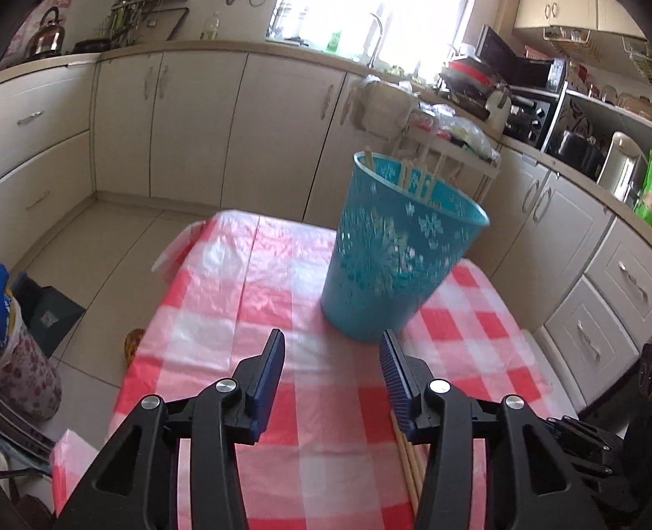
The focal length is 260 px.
### For this photo, is the surface at [201, 196] or the surface at [118, 278] closer to the camera?
The surface at [118, 278], I think.

### For this photo, is the surface at [315, 437] or the surface at [250, 353] closer to the camera?
The surface at [315, 437], I think.

### For this photo, is the surface at [543, 322] or the surface at [272, 366] closer to the camera?
The surface at [272, 366], I think.

### Compute the norm of the vector from the surface at [250, 353] to the surface at [315, 437].
About 0.088 m, straight-line.

